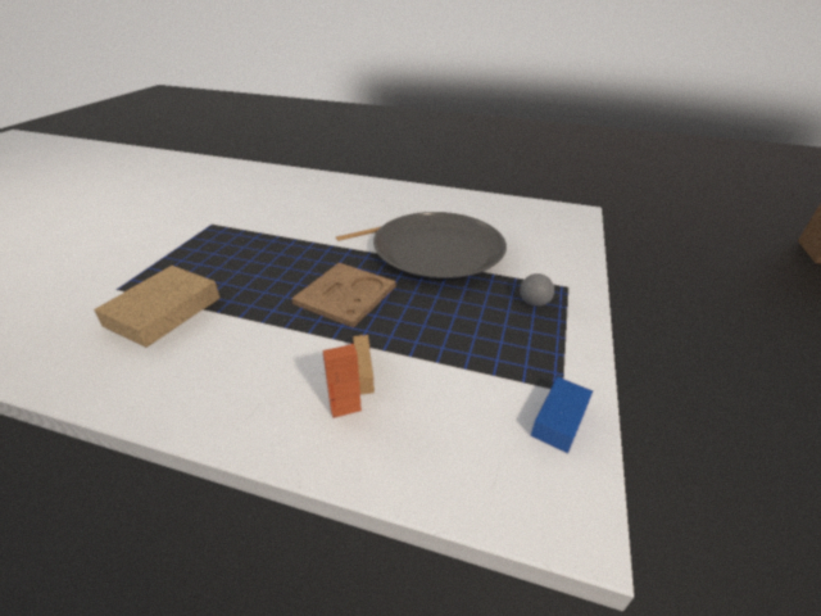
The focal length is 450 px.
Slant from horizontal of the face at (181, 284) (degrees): 0
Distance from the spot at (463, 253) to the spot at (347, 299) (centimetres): 20.8
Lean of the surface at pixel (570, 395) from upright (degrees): 90
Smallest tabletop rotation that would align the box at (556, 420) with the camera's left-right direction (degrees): 58
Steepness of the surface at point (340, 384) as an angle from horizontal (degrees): 90
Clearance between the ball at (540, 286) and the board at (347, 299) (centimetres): 16.6
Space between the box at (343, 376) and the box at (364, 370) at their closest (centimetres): 0.8
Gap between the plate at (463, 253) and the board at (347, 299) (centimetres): 1.9
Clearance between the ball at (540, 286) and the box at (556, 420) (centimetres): 13.5
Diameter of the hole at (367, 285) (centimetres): 4.2
